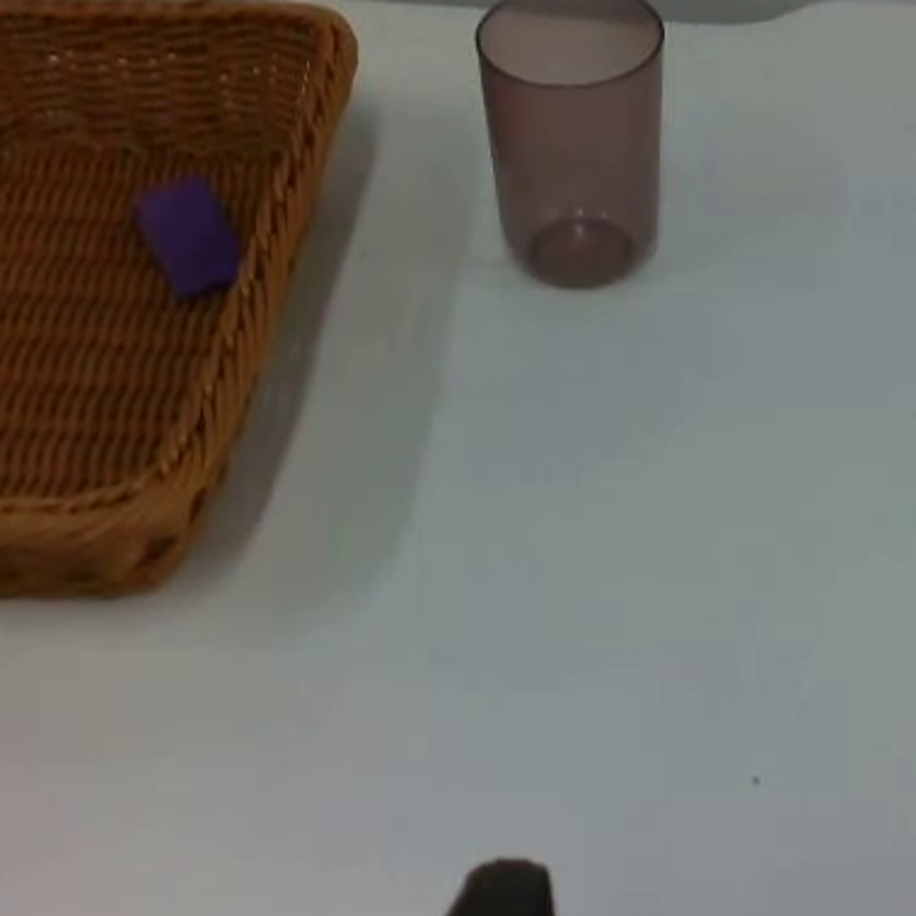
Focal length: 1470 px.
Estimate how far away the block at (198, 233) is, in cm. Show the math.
Physical span ≈ 3.4 cm
Endpoints: (153, 259), (228, 216)
Apparent span = √((228 − 153)² + (259 − 216)²) = 86 px
Depth = focal length × physical span ÷ apparent span = 1470 × 3.4 ÷ 86 = 58.1 cm
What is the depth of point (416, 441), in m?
0.54
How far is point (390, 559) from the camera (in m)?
0.51
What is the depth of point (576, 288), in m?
0.60
